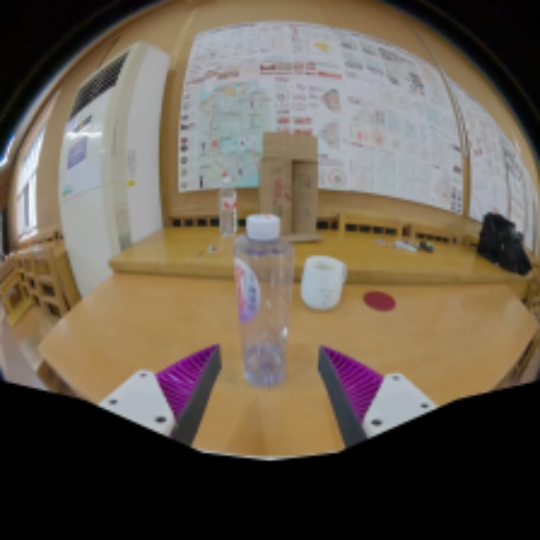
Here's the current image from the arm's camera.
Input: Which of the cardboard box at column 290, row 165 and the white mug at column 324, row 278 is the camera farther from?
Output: the cardboard box
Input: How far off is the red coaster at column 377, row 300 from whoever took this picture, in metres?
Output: approx. 0.481 metres
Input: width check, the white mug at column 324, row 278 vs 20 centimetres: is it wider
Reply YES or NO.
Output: NO
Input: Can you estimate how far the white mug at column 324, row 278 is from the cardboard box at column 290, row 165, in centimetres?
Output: approx. 48.5 centimetres
